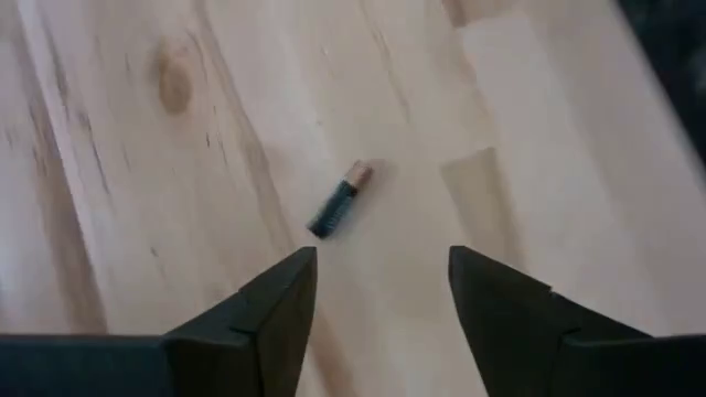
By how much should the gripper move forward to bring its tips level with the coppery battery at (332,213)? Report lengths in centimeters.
~7.3 cm.
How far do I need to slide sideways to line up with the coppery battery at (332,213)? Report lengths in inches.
Left by 0.9 in.
